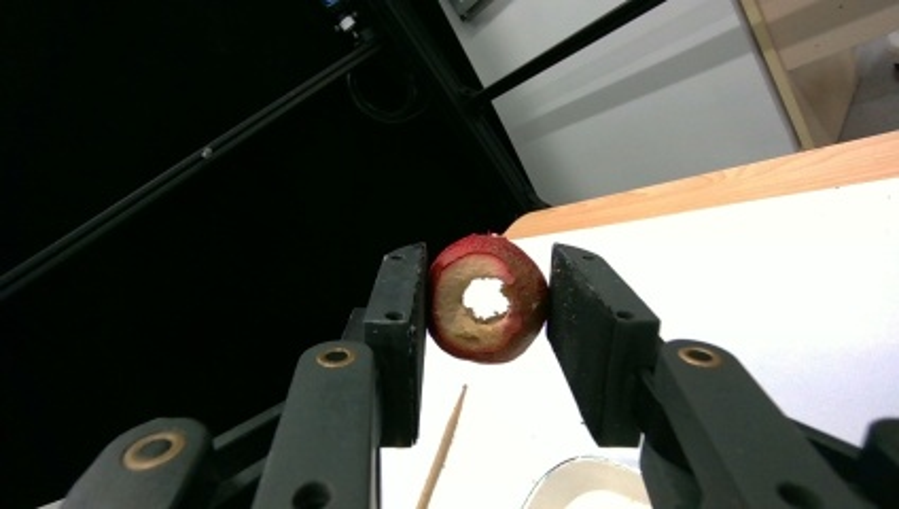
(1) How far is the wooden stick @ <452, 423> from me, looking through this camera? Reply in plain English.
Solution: Looks like 35.6 centimetres.
